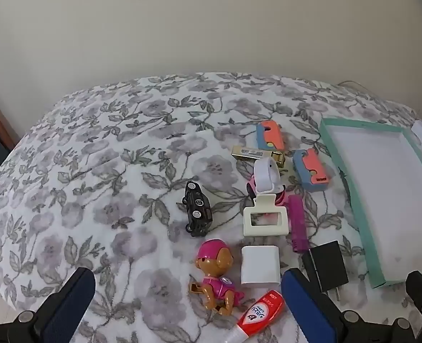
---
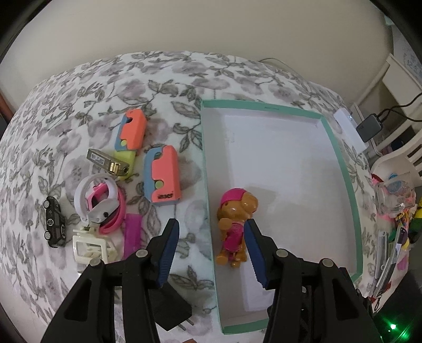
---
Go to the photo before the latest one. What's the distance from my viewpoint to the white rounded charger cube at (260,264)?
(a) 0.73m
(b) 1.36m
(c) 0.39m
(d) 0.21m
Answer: d
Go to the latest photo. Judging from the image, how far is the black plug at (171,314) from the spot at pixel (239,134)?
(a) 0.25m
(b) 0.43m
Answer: a
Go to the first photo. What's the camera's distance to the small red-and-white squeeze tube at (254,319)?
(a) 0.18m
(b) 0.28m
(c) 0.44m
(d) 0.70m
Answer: a
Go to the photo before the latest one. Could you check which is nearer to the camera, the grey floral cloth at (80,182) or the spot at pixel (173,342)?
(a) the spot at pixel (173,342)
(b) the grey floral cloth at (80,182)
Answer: a
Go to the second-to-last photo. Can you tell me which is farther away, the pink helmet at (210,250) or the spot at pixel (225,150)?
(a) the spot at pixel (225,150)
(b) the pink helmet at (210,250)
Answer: a
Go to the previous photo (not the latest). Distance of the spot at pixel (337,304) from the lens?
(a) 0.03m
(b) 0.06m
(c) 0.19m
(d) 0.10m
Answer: c
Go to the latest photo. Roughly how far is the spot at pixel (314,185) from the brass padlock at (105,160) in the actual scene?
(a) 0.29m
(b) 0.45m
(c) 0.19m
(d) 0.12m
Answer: a
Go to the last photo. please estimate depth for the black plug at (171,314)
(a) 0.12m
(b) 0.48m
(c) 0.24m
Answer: a
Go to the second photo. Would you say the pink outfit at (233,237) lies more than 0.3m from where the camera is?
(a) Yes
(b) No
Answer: b
